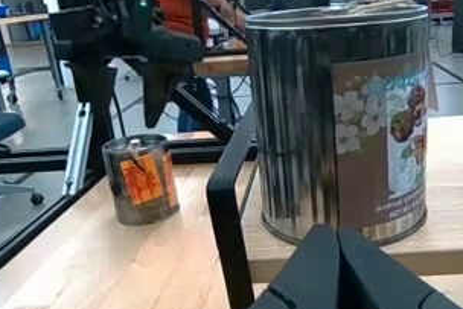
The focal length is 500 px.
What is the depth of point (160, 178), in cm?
56.5
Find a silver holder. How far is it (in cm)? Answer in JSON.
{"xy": [340, 122], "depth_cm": 17.7}
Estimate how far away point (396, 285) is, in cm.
7.6
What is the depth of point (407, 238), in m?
0.201
